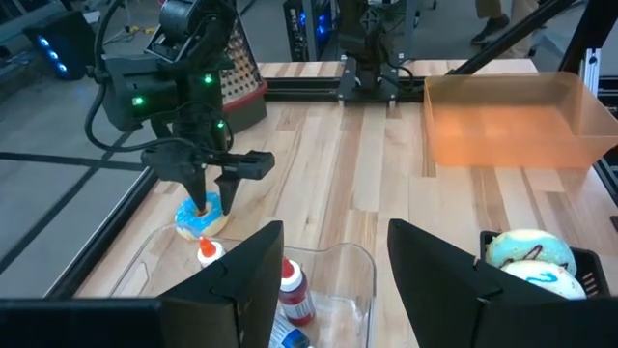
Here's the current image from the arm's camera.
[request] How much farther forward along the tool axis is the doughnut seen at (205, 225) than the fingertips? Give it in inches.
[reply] 12.4 inches
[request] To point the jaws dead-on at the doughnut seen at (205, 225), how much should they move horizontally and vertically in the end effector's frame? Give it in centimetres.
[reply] left: 16.9 centimetres and down: 17.1 centimetres
